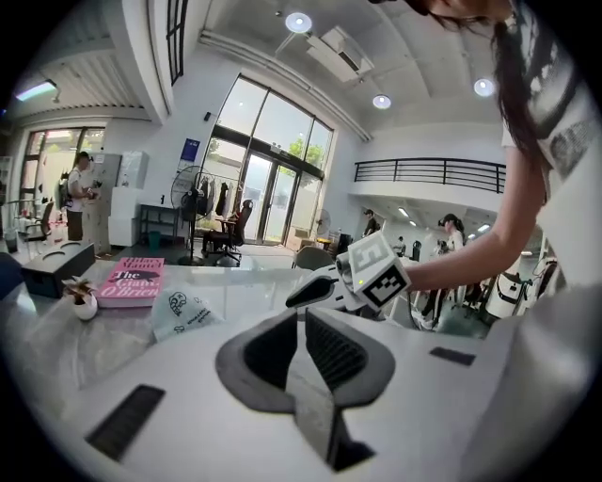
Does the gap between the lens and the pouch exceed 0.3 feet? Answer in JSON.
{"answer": true}

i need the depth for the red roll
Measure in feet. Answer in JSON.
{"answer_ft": null}

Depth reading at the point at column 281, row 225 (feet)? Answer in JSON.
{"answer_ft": 13.3}

